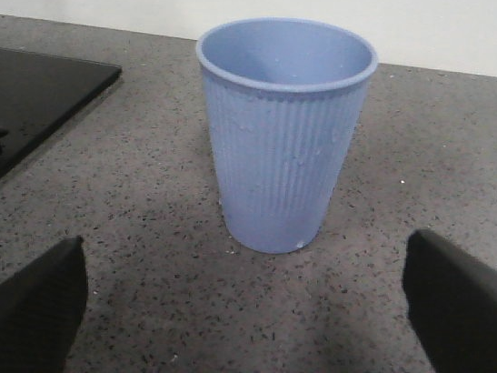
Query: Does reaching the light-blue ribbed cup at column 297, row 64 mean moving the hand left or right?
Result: Right
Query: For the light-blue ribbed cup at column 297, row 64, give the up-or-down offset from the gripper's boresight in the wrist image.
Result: Up 0.029 m
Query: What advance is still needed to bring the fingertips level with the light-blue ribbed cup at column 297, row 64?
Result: 0.135 m
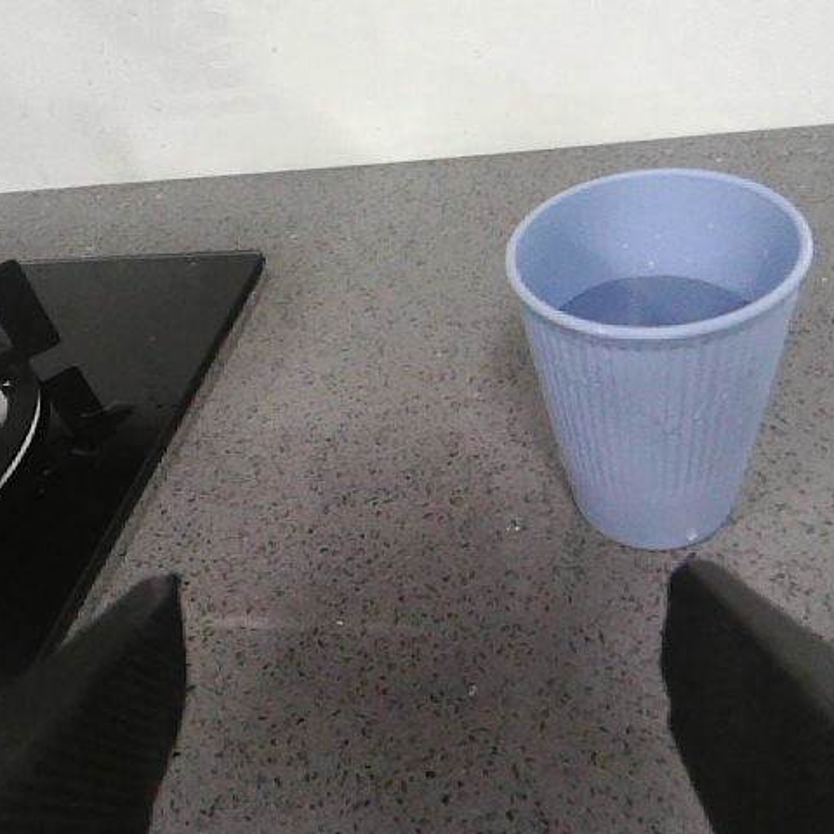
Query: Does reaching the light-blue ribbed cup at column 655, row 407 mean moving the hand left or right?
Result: Right
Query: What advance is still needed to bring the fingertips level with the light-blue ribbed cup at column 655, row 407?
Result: 0.116 m
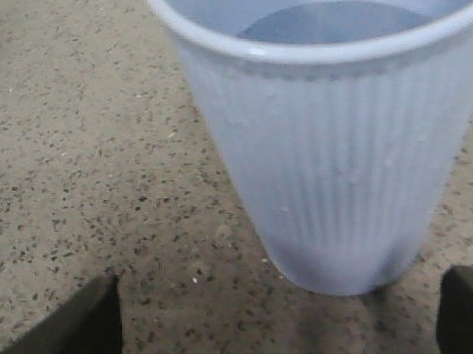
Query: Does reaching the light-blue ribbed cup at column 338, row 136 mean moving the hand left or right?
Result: Right
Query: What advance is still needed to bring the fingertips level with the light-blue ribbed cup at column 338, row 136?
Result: 0.010 m
